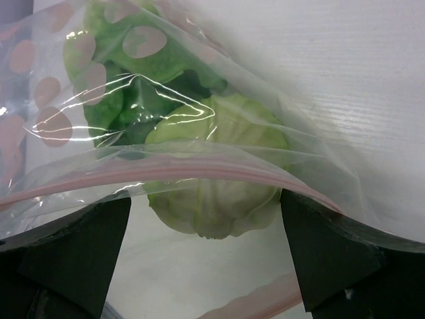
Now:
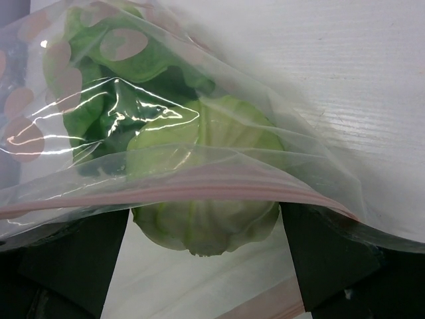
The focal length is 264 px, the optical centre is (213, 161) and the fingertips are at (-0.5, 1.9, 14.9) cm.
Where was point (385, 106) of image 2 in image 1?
[367, 100]
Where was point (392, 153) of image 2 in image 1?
[373, 142]
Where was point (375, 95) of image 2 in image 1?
[359, 91]
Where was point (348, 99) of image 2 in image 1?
[336, 94]
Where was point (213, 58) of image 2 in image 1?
[225, 58]
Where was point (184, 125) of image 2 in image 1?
[197, 121]
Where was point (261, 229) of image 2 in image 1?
[262, 217]
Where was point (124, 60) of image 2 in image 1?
[144, 58]
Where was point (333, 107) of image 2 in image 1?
[322, 101]
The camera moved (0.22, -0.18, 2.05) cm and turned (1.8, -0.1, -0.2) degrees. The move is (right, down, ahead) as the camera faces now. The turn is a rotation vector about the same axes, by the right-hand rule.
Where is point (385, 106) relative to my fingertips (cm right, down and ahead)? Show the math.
Same point in image 1: (367, 100)
Lens distortion: small
Corrected for the turn = (367, 100) rotated by (-1.8, 0.1, 0.2) degrees = (367, 109)
Parallax in x = 367 - 385 = -18 px
Pixels from centre = 367 - 213 = 154 px
Depth = (focal length * move right - pixels from centre * move ahead) / parallax = (264 * 0.22 - 154 * 2.05) / (-18) = (58.08 - 315.7) / (-18) = -257.62 / (-18) = 14.3 cm
Right of the camera ~ 9.5 cm
Down from the camera ~ -3.0 cm
From the fingertips = (right, down, depth) - fingertips = (9.5, -3.0, 14.3) - (-0.5, 1.9, 14.9) = (10.0, -4.9, -0.6) cm
Is that point where the fingertips would close? no
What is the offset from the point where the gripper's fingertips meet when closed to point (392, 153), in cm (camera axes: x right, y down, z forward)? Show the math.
Same point in image 1: (373, 142)
Lens distortion: small
Corrected for the turn = (373, 142) rotated by (-1.8, 0.1, 0.2) degrees = (373, 151)
Parallax in x = 373 - 392 = -19 px
Pixels from centre = 373 - 213 = 160 px
Depth = (focal length * move right - pixels from centre * move ahead) / parallax = (264 * 0.22 - 160 * 2.05) / (-19) = (58.08 - 328) / (-19) = -269.92 / (-19) = 14.2 cm
Right of the camera ~ 9.8 cm
Down from the camera ~ -0.4 cm
From the fingertips = (right, down, depth) - fingertips = (9.8, -0.4, 14.2) - (-0.5, 1.9, 14.9) = (10.3, -2.3, -0.7) cm
Is that point where the fingertips would close? no
